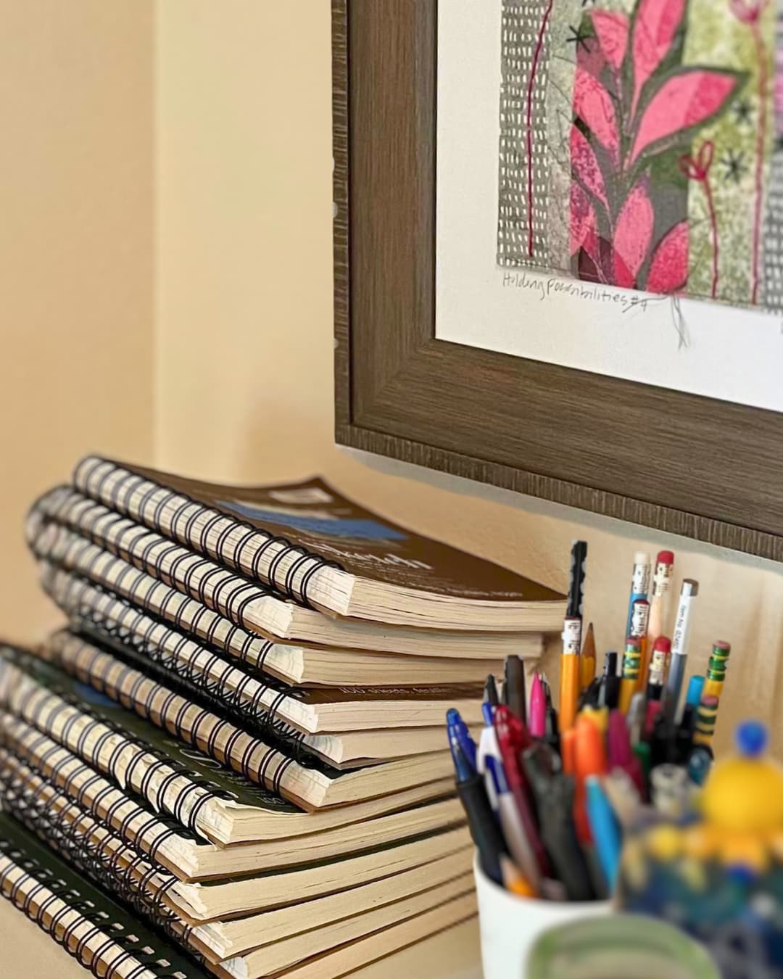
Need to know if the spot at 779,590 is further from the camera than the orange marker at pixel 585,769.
yes
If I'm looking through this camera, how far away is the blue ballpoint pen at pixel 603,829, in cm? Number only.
68.4
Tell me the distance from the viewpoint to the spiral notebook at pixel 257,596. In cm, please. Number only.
87.8
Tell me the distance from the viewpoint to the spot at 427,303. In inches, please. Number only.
37.3
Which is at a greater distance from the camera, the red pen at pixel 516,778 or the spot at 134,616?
spot at 134,616
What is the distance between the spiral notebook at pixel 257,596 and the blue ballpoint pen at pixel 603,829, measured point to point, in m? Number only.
0.241
